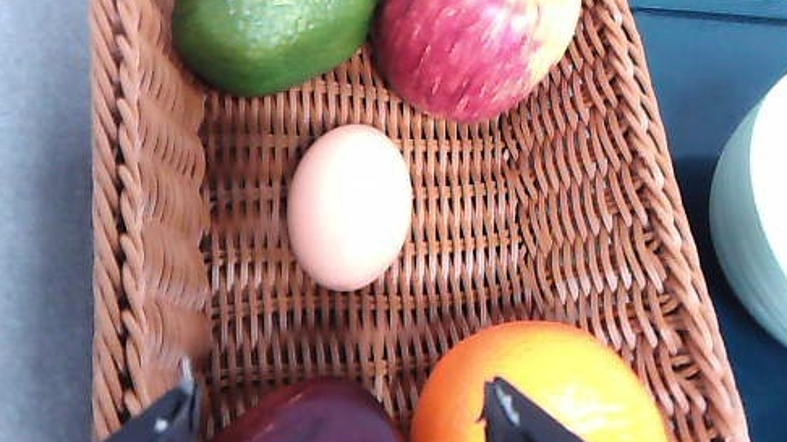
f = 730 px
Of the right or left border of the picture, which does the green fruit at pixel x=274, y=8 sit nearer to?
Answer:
Left.
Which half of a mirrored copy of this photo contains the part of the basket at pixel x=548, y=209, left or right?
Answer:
Left.
